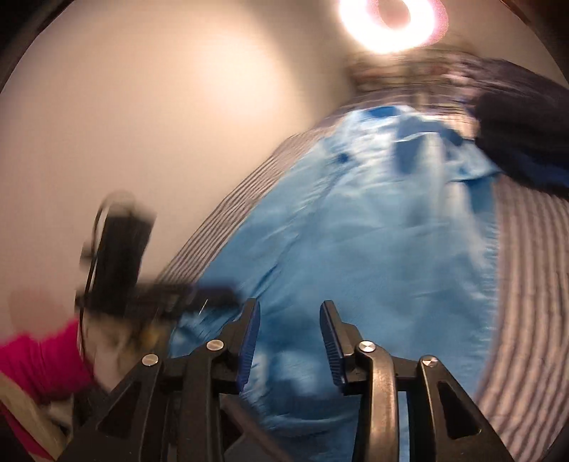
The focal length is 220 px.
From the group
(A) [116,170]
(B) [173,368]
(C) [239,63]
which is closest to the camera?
(B) [173,368]

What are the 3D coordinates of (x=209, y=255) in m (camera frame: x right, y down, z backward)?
(-0.170, 0.020, -0.470)

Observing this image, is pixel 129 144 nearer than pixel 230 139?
Yes

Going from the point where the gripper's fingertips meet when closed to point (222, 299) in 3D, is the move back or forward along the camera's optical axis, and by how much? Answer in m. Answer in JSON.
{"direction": "forward", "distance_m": 0.087}

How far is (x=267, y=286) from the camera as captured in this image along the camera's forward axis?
306 mm

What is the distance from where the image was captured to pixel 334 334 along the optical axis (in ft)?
0.294

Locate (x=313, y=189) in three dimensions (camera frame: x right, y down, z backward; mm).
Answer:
(52, -111, -413)

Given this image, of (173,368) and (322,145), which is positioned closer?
(173,368)

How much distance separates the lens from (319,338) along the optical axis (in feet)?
0.736

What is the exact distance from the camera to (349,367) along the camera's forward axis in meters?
0.072

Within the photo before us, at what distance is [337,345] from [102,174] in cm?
59.4

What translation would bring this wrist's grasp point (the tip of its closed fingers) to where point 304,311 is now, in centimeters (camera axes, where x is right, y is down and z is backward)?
(2.2, 4.0, -12.5)

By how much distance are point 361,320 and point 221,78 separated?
0.791 meters

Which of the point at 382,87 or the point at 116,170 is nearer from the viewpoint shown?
the point at 116,170

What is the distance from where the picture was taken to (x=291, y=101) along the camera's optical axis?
2.633 ft

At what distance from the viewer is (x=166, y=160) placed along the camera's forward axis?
504 mm

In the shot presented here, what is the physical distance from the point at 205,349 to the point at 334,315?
6.2cm

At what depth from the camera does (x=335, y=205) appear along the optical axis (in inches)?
13.99

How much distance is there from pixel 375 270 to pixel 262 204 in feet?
0.914

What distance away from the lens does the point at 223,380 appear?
0.065m

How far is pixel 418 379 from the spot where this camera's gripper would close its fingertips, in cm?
8.5

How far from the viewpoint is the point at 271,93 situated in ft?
2.364

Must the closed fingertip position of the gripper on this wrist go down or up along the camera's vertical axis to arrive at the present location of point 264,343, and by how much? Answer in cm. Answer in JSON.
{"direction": "down", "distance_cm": 8.0}

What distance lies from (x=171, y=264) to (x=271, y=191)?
33.5cm

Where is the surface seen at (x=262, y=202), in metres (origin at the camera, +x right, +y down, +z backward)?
(-0.049, -0.093, -0.455)

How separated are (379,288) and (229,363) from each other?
20.3cm

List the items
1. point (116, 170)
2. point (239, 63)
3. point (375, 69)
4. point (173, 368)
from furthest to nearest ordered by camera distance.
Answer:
point (375, 69) → point (239, 63) → point (116, 170) → point (173, 368)
